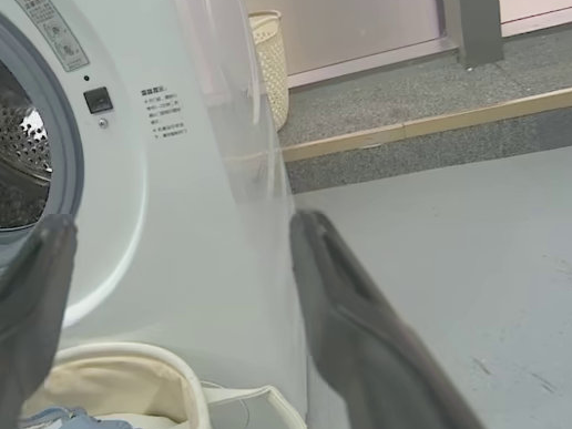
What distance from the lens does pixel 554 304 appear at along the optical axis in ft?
2.777

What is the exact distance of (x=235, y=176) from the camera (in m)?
0.535

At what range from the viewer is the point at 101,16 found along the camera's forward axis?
419 millimetres

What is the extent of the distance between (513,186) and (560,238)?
176 mm

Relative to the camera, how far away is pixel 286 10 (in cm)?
140.9

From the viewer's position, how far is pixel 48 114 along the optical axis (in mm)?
475

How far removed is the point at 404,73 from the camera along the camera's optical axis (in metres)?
1.406

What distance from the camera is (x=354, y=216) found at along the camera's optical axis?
113.6 centimetres

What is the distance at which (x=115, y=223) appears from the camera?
0.549 meters

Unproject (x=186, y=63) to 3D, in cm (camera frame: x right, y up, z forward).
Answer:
(-8.2, 12.5, 44.3)

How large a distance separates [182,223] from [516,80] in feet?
3.118

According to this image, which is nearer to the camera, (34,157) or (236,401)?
(236,401)

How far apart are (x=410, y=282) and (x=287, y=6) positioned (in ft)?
2.684

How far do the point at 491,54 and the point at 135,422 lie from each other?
1.141 metres

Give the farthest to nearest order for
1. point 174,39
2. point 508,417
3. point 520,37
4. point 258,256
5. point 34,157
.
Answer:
point 520,37, point 34,157, point 508,417, point 258,256, point 174,39

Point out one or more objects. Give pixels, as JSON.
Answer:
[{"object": "small pale woven bin", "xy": [269, 63]}]

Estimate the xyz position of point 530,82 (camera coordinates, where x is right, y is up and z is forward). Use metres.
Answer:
(0.491, 0.272, 1.194)

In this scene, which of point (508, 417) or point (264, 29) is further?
point (264, 29)
